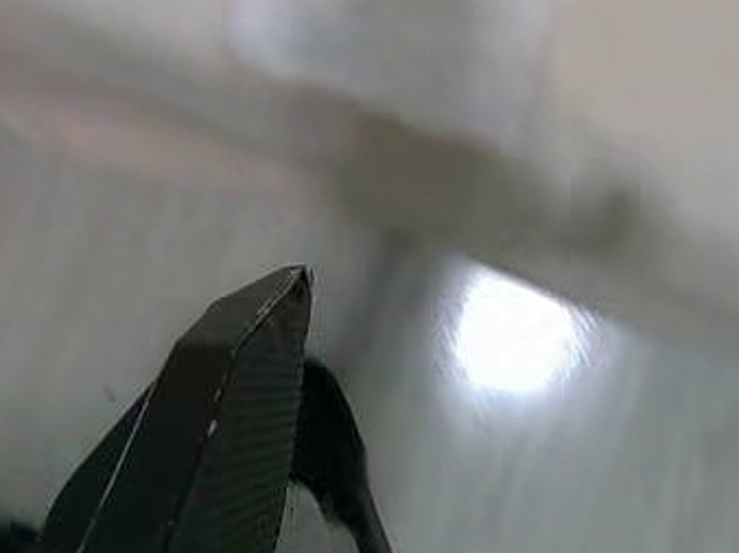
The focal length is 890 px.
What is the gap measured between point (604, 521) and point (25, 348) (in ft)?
1.450

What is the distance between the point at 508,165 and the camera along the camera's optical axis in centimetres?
21.1

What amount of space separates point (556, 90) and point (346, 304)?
1.574 ft

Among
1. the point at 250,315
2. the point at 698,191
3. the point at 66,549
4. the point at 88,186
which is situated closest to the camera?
the point at 66,549

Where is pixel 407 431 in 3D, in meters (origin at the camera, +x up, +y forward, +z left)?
(-0.114, 0.678, -0.030)

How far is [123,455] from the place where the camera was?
8.0 cm

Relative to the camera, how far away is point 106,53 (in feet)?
0.801

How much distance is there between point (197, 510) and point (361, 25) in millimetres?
153

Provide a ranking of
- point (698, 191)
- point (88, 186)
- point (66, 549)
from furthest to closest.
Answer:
point (88, 186)
point (698, 191)
point (66, 549)

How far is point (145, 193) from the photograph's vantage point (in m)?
0.664

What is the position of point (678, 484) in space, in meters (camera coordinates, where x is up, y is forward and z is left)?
(-0.160, 0.672, -0.238)

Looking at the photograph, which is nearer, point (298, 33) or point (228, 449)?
point (228, 449)

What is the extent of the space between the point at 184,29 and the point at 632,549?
580mm

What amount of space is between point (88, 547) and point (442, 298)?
0.607 metres

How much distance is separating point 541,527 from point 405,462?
0.115 metres

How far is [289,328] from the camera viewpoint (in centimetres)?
10.8

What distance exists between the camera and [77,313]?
668mm

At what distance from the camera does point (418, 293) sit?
2.214 feet

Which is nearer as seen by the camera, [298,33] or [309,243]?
[298,33]

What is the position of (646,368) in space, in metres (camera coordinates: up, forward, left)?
(-0.071, 0.670, -0.213)

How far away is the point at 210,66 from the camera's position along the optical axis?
228 millimetres

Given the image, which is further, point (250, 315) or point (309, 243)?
point (309, 243)

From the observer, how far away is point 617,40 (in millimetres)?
202
